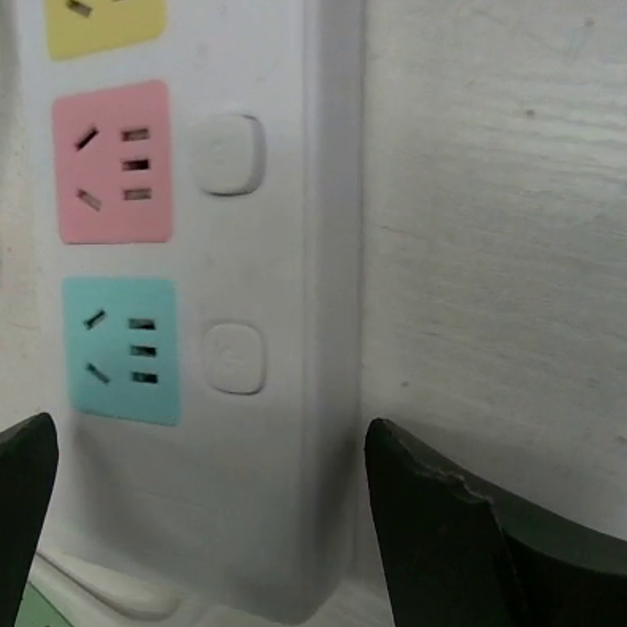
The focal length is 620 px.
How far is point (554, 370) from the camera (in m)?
0.129
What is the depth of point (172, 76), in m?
0.128
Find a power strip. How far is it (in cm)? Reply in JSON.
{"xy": [194, 100], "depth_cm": 12.6}
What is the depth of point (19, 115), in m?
0.191
